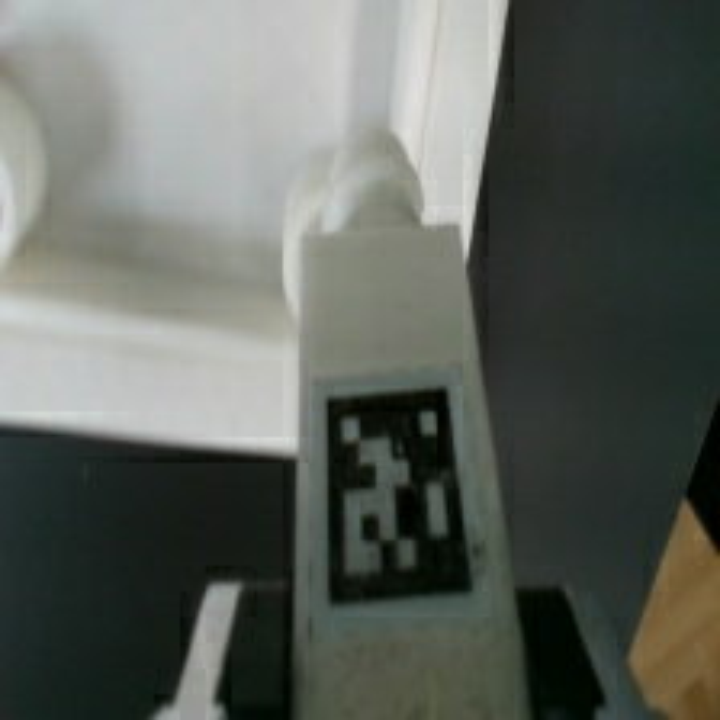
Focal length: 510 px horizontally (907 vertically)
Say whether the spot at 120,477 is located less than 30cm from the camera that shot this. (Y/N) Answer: Y
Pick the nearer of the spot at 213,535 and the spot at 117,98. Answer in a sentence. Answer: That's the spot at 117,98.
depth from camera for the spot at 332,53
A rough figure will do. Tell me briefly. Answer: Somewhere near 18cm.
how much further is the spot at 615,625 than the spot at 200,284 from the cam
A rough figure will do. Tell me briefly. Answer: Roughly 8cm farther from the camera.
